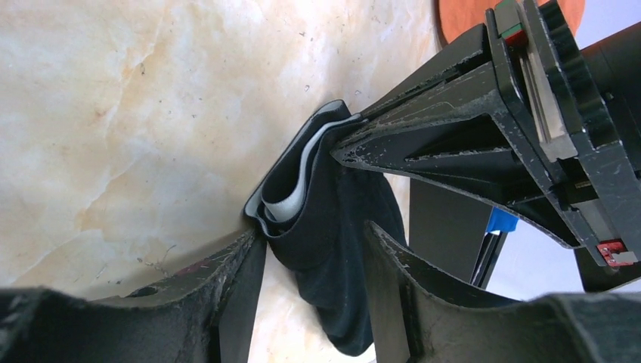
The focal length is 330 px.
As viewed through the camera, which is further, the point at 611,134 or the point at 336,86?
the point at 336,86

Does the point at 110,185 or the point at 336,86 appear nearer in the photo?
the point at 110,185

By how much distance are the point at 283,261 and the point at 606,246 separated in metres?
0.14

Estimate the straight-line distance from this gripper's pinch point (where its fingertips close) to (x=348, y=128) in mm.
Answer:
51

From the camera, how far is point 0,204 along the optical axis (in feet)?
0.24

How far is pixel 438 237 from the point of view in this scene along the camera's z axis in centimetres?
35.1

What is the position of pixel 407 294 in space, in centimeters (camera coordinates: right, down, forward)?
(2.0, 2.5, 7.5)

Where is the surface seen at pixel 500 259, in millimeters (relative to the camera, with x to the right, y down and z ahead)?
(269, 113, 484)

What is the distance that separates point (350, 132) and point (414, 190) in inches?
7.19

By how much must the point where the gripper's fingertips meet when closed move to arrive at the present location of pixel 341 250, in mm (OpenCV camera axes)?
(15, 17, 32)

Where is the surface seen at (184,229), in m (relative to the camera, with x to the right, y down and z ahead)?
(-0.049, 0.016, 0.117)

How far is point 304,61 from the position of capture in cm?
13.9

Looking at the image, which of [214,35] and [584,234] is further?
[584,234]

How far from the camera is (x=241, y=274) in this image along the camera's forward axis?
101mm

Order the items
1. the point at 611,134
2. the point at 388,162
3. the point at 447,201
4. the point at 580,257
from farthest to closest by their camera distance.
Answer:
1. the point at 447,201
2. the point at 580,257
3. the point at 388,162
4. the point at 611,134

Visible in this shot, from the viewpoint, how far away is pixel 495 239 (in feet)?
1.58

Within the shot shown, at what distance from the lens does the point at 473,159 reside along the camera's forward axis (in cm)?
14.0

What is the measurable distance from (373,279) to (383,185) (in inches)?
3.61

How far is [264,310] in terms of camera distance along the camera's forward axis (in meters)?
0.18

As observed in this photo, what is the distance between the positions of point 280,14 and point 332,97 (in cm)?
5.3

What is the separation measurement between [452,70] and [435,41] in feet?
0.48

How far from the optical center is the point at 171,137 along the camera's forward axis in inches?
3.98

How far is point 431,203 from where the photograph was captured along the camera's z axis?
1.045ft

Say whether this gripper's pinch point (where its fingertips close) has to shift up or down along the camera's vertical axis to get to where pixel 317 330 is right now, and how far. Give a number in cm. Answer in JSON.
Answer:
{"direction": "down", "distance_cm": 9.1}

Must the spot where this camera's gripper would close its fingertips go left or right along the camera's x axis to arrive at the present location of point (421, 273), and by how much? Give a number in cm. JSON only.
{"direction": "right", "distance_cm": 3.1}

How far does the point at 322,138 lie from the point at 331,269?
2.92 inches

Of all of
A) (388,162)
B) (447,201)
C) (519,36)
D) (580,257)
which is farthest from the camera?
(447,201)
